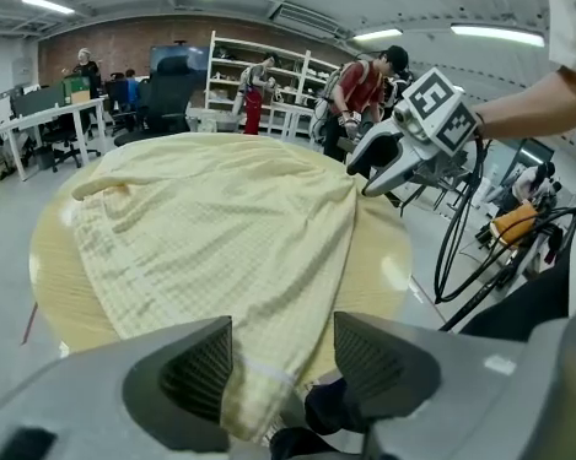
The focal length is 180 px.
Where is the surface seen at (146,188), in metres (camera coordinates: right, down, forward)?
(-0.171, -0.050, 0.187)

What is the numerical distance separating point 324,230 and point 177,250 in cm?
16.1

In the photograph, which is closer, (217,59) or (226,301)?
(226,301)

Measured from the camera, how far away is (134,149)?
0.270 m

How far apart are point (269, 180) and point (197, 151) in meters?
0.164

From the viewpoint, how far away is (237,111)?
2560mm

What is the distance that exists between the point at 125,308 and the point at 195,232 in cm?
9.1

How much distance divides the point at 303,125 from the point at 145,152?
188.99 inches

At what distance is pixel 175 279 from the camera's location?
127 millimetres

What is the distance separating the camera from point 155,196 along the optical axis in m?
0.184

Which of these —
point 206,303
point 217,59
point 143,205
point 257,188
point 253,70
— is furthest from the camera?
point 217,59

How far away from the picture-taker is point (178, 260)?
0.139 meters

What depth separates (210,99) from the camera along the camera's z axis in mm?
3232

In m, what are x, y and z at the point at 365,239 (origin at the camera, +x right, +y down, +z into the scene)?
(0.107, 0.014, 0.248)

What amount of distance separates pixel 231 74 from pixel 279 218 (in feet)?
15.145

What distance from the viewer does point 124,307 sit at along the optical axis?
3.79 inches

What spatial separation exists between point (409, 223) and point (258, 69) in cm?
284.4

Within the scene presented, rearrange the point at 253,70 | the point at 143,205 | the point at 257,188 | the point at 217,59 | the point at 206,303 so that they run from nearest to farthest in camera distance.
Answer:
the point at 206,303, the point at 143,205, the point at 257,188, the point at 253,70, the point at 217,59

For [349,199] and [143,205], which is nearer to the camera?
[143,205]

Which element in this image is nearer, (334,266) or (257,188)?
(334,266)

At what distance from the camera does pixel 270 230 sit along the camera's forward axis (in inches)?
7.86

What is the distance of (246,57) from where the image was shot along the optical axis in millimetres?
3092

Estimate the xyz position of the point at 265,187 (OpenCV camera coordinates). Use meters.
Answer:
(-0.032, -0.063, 0.266)
